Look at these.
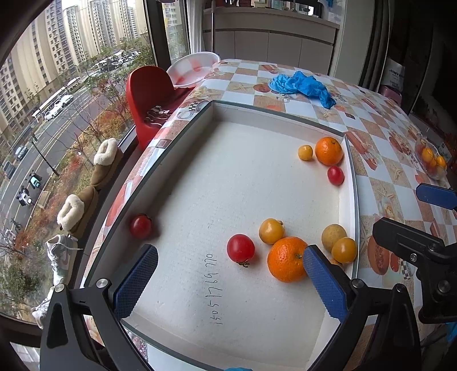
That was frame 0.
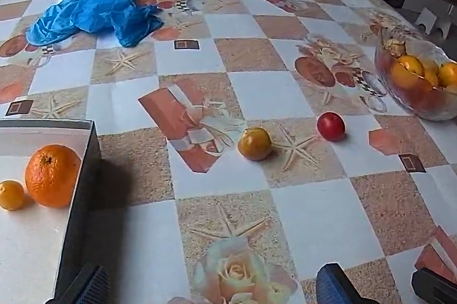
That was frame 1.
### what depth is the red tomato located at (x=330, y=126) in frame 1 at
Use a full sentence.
The depth of the red tomato located at (x=330, y=126) in frame 1 is 9.4 in.

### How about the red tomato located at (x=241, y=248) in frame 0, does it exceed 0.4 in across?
yes

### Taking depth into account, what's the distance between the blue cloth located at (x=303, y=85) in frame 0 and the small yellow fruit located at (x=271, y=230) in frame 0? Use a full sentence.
The direct distance between the blue cloth located at (x=303, y=85) in frame 0 and the small yellow fruit located at (x=271, y=230) in frame 0 works out to 14.4 in.

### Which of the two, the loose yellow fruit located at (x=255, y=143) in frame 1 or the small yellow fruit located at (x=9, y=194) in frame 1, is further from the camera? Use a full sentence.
Of the loose yellow fruit located at (x=255, y=143) in frame 1 and the small yellow fruit located at (x=9, y=194) in frame 1, the one sitting further away is the loose yellow fruit.

